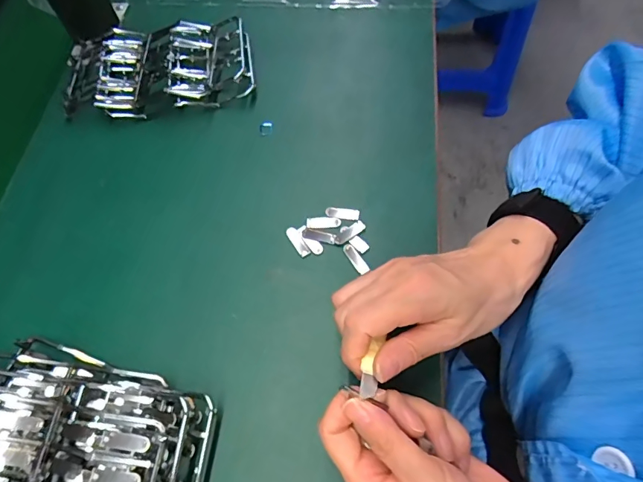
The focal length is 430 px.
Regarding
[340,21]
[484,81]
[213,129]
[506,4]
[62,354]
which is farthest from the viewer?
[484,81]

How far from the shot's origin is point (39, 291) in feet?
1.11

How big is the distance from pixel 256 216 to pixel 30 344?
19.8 centimetres

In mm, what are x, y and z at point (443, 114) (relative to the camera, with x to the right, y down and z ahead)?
(363, -379, 1317)

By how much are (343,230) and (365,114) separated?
0.13 metres

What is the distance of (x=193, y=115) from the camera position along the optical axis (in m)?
0.41

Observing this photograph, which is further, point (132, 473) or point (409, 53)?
point (409, 53)

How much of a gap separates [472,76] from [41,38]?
1040 millimetres

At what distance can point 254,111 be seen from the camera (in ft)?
1.36

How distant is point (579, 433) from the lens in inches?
8.79

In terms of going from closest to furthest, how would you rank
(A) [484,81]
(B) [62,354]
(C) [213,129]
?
(B) [62,354]
(C) [213,129]
(A) [484,81]

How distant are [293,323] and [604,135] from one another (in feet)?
0.81

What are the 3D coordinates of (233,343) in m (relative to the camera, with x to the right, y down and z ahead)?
(-0.065, 0.075, 0.317)

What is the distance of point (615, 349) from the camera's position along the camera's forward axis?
0.688 ft

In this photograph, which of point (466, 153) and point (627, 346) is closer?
point (627, 346)

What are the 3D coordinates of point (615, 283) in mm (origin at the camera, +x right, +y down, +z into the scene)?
(146, 21, 225)

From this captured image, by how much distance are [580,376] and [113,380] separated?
27.3 centimetres

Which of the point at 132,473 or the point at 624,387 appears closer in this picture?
the point at 624,387

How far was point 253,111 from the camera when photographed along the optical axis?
1.363ft

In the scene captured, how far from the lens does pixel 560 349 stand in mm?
239

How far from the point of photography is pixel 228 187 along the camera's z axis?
377 millimetres

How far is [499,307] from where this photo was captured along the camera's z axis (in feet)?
0.89

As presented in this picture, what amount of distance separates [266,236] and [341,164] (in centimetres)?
9.3
